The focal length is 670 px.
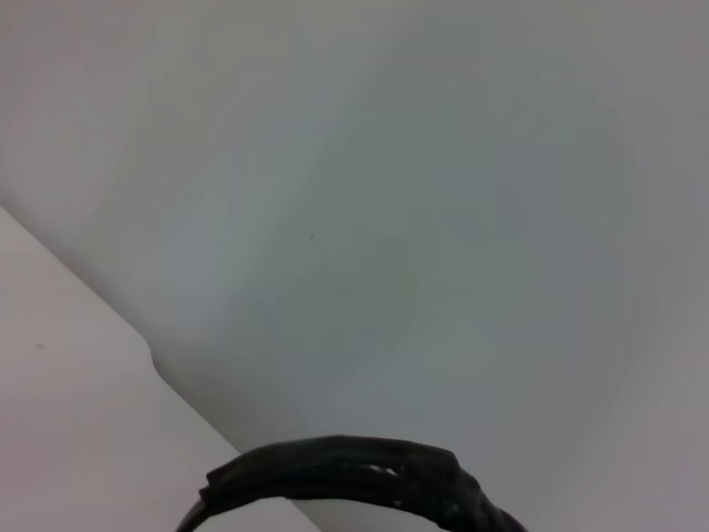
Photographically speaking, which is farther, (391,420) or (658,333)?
(391,420)

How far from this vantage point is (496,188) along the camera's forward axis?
17.58 inches

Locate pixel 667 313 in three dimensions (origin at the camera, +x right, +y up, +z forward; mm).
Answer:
(179, -27, 398)

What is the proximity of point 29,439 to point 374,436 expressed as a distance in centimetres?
22.0

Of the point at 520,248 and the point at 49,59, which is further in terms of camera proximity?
the point at 49,59

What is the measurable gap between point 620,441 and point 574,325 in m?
0.074

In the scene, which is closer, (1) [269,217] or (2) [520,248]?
(2) [520,248]

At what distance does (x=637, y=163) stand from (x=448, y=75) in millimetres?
140

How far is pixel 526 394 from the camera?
1.420 ft

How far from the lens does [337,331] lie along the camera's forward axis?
49.6 centimetres

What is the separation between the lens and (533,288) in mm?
433

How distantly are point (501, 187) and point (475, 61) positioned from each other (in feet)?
0.292

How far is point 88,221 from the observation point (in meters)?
0.619

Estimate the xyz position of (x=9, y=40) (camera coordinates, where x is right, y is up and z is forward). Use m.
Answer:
(-0.355, 0.229, 0.681)

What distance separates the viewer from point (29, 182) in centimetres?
65.8

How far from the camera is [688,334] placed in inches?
15.45

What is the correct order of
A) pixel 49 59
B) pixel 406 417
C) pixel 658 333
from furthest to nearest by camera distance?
pixel 49 59
pixel 406 417
pixel 658 333

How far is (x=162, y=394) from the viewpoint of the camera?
1.652 ft

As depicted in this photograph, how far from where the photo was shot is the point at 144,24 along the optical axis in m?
0.597

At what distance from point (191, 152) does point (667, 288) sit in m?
0.381

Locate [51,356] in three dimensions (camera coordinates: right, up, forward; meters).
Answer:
(-0.218, -0.062, 0.476)

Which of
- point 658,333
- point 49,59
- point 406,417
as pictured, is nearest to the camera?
point 658,333

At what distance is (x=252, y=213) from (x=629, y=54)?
293 millimetres
